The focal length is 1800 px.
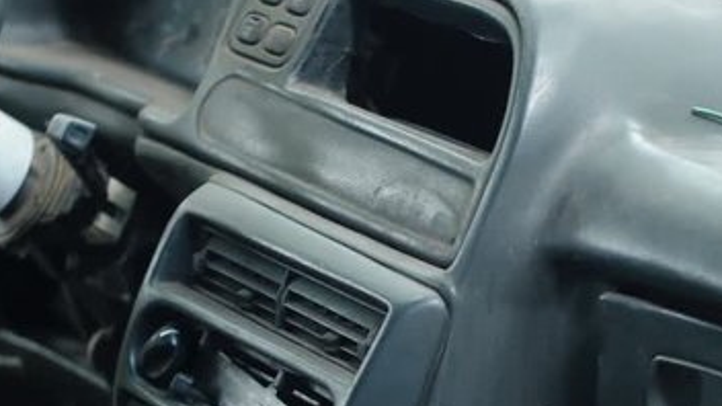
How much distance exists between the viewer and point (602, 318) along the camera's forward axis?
132 cm

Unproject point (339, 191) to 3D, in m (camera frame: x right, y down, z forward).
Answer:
(-0.02, -0.01, 1.48)

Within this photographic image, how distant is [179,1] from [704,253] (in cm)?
86

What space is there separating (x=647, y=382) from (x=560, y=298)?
0.30 ft

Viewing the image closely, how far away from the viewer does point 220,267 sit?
154 cm

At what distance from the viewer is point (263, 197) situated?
60.2 inches

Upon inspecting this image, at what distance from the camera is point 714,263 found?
1.23 meters

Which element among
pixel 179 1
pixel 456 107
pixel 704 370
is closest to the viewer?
pixel 704 370

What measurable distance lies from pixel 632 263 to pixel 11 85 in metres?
0.94

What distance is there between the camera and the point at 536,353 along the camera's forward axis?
134cm

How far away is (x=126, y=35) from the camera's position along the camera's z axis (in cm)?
203

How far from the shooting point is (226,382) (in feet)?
4.96

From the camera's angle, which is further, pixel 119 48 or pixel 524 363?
pixel 119 48

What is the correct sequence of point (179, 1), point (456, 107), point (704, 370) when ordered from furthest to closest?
point (179, 1) > point (456, 107) > point (704, 370)

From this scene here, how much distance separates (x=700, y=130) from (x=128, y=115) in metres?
0.65

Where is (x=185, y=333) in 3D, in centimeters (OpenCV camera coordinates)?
(-15, 11, 155)

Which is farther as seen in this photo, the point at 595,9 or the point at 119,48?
the point at 119,48

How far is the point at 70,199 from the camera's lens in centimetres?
176

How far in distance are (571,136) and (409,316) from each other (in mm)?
184

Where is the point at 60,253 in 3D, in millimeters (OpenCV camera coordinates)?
(-314, 53, 1884)

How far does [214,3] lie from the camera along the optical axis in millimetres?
1882

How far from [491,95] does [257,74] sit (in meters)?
0.21

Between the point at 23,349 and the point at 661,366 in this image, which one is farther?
the point at 23,349
